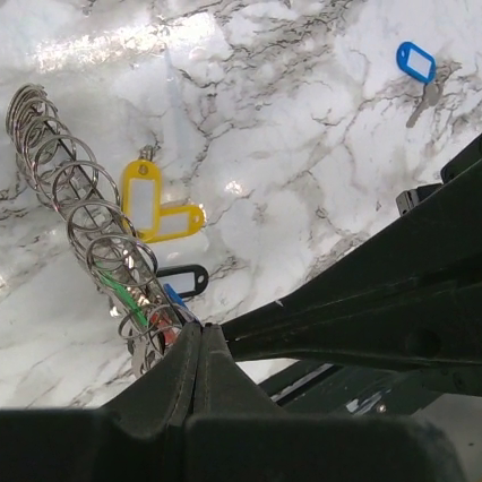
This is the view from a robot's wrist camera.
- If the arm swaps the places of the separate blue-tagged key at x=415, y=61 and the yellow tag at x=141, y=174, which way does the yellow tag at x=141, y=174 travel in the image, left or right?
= right
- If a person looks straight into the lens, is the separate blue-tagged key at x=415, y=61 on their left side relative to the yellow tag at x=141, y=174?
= yes
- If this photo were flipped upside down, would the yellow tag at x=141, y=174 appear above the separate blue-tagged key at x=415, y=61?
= yes
